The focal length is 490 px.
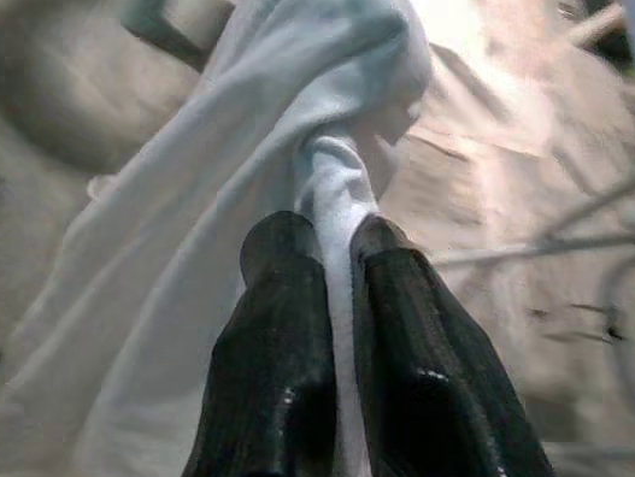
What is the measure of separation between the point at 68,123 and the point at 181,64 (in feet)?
0.886

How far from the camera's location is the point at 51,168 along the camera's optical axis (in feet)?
2.771

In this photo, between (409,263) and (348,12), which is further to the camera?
(348,12)

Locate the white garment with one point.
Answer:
[271,122]

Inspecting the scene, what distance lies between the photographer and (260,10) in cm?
12.4

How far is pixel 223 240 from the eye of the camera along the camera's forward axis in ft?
0.371

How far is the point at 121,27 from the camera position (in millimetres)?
959

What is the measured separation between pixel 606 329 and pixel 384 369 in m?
0.916

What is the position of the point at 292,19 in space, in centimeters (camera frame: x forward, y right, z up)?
(11.6, -0.6, 5.3)

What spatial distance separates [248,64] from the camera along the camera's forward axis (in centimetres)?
11.8

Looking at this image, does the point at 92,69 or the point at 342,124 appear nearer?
the point at 342,124

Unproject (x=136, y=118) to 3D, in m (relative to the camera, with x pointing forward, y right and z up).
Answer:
(0.925, -0.351, 0.232)

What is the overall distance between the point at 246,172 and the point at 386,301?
0.169 feet

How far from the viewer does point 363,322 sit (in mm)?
69

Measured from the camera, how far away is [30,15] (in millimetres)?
875

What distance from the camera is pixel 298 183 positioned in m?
0.099

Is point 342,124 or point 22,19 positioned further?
point 22,19

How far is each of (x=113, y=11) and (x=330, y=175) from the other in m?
1.062
